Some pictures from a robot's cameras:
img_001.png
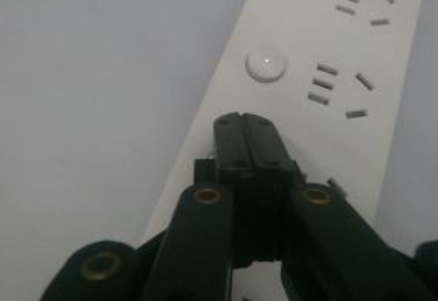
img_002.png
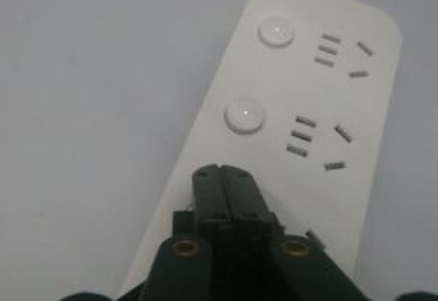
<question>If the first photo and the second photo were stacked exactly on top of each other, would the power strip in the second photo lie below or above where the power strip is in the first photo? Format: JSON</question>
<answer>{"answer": "below"}</answer>
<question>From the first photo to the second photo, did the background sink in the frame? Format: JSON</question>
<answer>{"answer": "yes"}</answer>
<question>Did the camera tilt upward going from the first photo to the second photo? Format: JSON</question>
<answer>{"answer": "yes"}</answer>
